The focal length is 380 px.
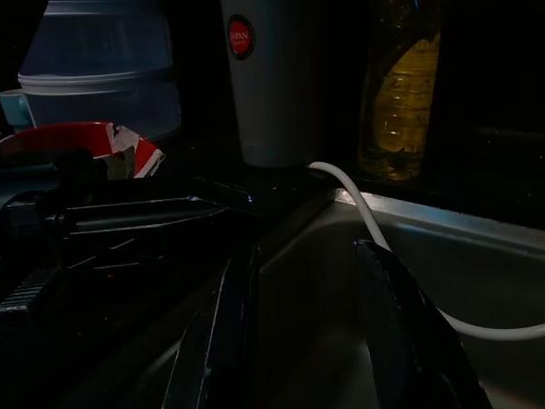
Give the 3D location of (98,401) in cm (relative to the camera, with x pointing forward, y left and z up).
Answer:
(22.8, 10.5, -11.9)

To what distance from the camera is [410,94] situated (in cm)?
40.3

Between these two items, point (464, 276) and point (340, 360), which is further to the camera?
point (340, 360)

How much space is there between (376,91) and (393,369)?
402mm

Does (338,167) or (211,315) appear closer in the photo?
(211,315)

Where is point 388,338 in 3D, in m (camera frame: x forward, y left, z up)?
(0.079, -0.024, -0.028)

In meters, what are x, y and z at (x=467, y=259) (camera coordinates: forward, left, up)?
(0.380, -0.199, -0.056)

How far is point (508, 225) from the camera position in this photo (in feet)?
1.193

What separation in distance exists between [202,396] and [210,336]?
0.012 metres

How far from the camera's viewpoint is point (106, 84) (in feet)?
1.692

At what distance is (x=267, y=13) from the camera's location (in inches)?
15.13

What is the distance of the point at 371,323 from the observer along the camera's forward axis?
0.091 m

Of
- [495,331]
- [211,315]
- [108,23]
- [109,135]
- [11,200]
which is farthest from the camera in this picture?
[108,23]

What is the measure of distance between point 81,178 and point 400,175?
14.53 inches

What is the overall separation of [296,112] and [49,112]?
351 mm

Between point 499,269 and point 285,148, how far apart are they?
261 millimetres

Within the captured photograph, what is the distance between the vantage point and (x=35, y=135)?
38.6cm

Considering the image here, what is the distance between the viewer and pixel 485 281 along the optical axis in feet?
1.238

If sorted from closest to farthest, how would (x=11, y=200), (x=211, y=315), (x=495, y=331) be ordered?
1. (x=211, y=315)
2. (x=11, y=200)
3. (x=495, y=331)

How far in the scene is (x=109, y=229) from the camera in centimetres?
11.5

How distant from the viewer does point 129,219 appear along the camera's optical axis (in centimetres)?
11.8

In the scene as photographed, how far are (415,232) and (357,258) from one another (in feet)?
1.053

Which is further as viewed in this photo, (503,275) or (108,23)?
(108,23)
